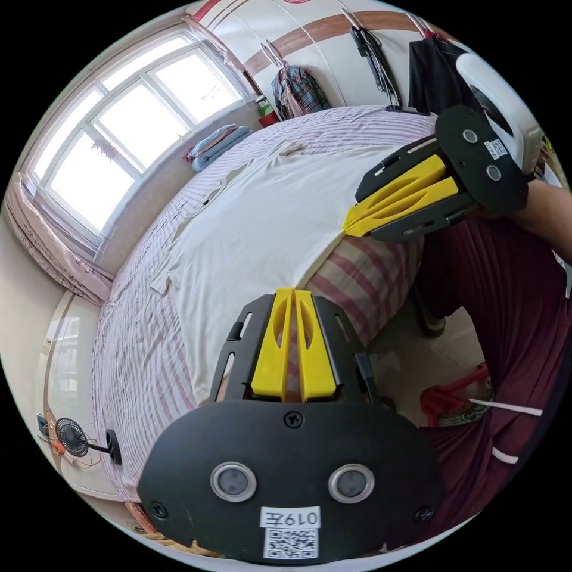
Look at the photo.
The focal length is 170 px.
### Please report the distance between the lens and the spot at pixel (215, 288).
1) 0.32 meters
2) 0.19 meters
1

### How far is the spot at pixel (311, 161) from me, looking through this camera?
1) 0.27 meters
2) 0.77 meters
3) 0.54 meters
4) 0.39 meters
4

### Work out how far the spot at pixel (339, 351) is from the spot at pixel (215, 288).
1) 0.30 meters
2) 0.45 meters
1

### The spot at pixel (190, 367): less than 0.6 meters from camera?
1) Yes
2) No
1

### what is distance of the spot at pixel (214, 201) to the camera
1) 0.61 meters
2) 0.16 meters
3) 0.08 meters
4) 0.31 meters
1

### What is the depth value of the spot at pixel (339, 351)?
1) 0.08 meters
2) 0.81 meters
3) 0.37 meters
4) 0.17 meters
1

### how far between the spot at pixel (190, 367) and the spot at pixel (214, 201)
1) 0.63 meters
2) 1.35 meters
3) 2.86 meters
1

